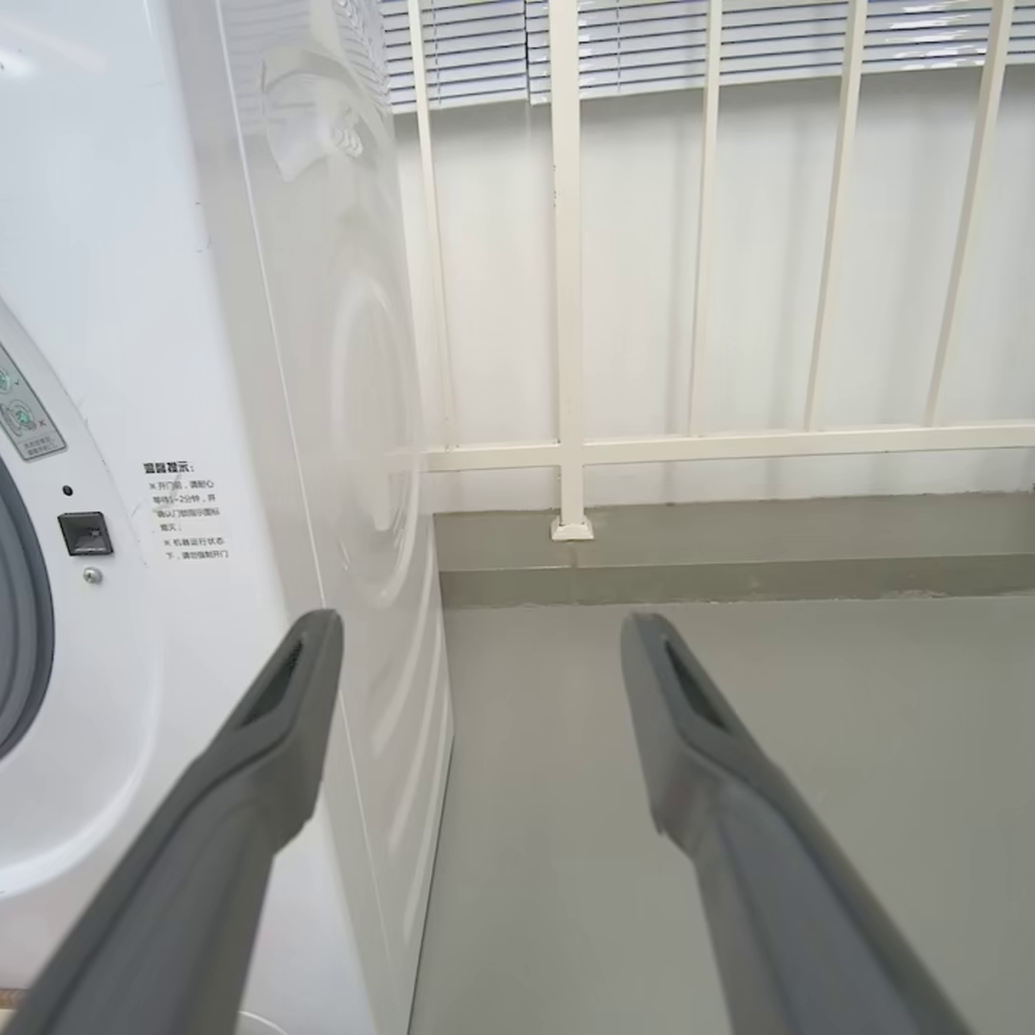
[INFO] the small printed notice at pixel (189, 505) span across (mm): 32
